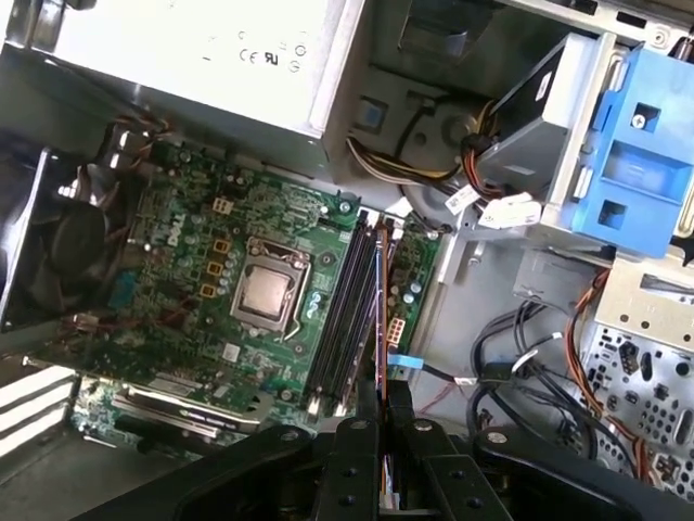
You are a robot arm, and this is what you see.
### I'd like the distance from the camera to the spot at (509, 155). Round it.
Roughly 0.26 meters from the viewpoint.

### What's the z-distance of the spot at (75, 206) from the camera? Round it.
Maybe 0.23 meters.

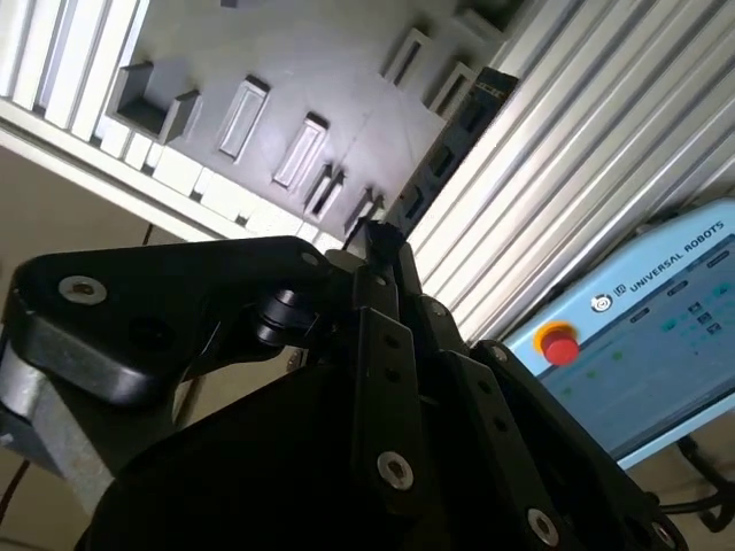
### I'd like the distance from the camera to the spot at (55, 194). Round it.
Roughly 0.35 meters from the viewpoint.

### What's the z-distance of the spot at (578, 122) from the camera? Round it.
Maybe 0.33 meters.

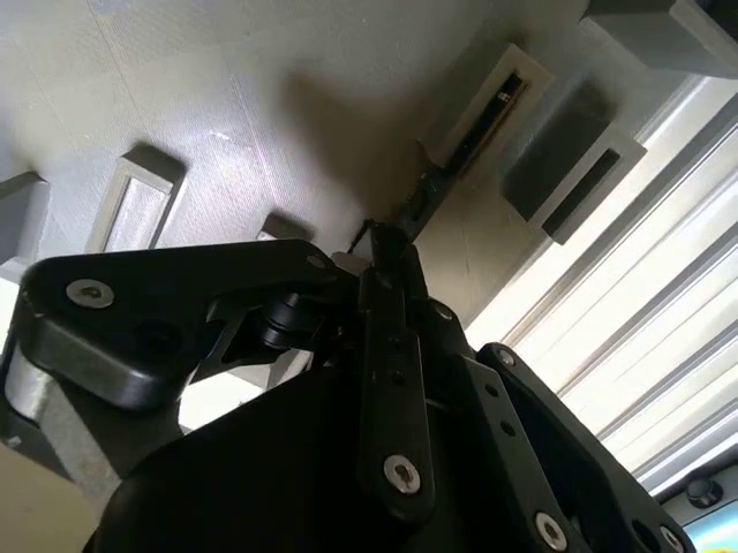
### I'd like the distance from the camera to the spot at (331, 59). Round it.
Roughly 0.13 meters from the viewpoint.

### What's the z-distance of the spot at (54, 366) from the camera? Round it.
Maybe 0.07 meters.

